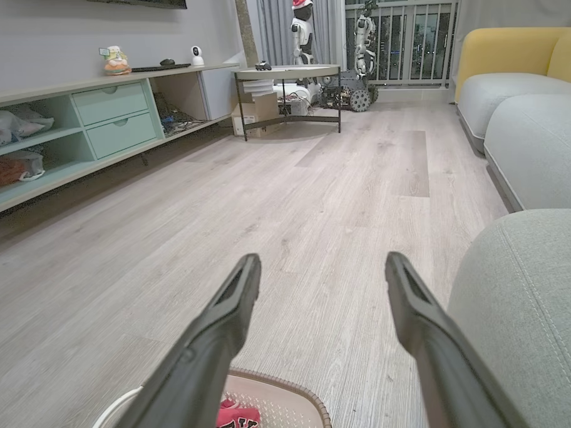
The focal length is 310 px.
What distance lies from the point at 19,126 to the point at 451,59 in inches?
146.27

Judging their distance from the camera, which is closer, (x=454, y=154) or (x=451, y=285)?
(x=451, y=285)

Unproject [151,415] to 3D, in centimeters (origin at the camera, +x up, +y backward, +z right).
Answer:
(-4.0, -6.4, -2.6)

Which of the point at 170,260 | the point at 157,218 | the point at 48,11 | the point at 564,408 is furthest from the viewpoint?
the point at 48,11

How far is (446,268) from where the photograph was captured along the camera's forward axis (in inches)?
34.41

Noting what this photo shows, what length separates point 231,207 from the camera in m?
1.393

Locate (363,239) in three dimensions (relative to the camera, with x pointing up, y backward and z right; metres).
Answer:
(-0.089, -1.054, 0.268)

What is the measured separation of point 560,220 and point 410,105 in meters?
3.205

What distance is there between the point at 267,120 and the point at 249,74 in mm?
343

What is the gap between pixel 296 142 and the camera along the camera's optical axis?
2.239 m

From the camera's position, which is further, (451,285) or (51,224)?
(51,224)

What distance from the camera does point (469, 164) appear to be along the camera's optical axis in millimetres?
1575

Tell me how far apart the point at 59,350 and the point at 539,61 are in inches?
124.92

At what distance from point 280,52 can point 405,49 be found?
1.449m

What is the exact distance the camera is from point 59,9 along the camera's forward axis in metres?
1.716

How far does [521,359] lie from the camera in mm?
277

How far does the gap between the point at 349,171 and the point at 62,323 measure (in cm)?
131.0

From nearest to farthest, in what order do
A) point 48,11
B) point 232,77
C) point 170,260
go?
point 170,260, point 48,11, point 232,77

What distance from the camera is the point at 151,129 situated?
181.2 centimetres

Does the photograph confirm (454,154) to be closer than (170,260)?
No

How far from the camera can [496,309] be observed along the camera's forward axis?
34.8 centimetres

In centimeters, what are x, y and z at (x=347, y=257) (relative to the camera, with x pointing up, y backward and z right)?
(-13.9, -97.7, 19.6)

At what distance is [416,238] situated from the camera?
1026 millimetres
